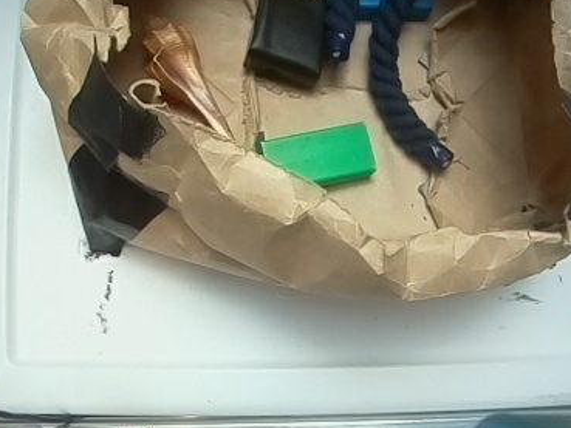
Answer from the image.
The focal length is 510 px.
Input: How far is the surface at x=6, y=2 located from the surface at x=533, y=340 in cm? Answer in a sentence.
Output: They're about 37.6 cm apart.
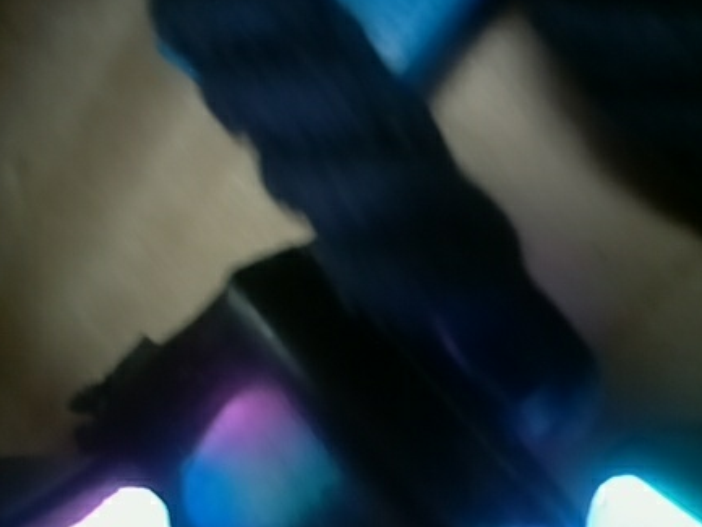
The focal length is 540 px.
Input: How far is the surface at x=77, y=419 located from the surface at x=148, y=107 in cm? Answer in a sentence.
Output: They're about 4.9 cm apart.
